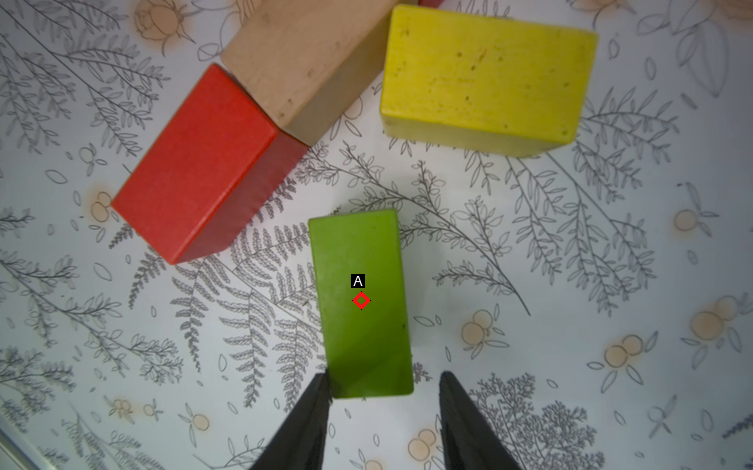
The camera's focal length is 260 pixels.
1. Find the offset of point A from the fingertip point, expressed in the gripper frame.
Left: 0.7 cm; up: 3.0 cm; forward: 0.8 cm
